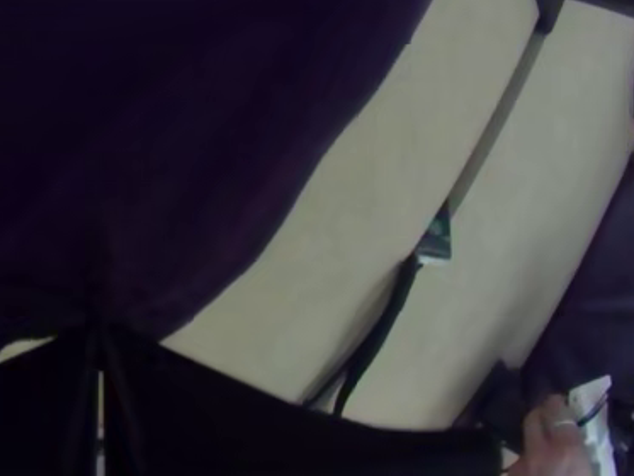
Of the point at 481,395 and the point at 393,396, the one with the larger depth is the point at 481,395.
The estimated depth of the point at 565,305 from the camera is 594 millimeters.
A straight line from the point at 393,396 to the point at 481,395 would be 190 millimeters long.
